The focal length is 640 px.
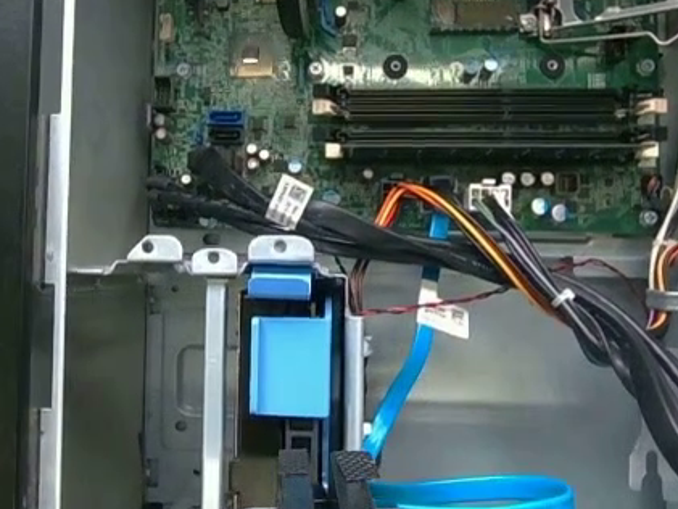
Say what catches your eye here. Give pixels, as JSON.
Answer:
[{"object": "blue data cable", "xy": [477, 498]}]

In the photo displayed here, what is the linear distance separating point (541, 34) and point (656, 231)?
107 mm

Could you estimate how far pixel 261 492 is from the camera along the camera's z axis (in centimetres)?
17.4

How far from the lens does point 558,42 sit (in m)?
0.308

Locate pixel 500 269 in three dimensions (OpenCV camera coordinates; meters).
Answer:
(0.063, 0.006, 0.260)

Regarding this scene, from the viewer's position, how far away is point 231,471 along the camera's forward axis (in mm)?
175

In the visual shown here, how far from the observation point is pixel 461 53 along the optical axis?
313 mm

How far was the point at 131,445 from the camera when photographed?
0.292m

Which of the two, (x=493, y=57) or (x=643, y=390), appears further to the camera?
(x=493, y=57)

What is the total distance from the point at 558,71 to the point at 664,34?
47 mm

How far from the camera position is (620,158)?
1.004ft

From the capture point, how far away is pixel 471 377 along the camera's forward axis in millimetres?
330

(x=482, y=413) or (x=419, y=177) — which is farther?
(x=482, y=413)

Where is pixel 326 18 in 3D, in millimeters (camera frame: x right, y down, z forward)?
(-6, -114, 305)

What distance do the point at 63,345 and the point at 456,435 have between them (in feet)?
0.730

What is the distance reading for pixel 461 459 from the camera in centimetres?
32.9

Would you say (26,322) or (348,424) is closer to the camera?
(26,322)

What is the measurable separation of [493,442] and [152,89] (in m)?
0.243
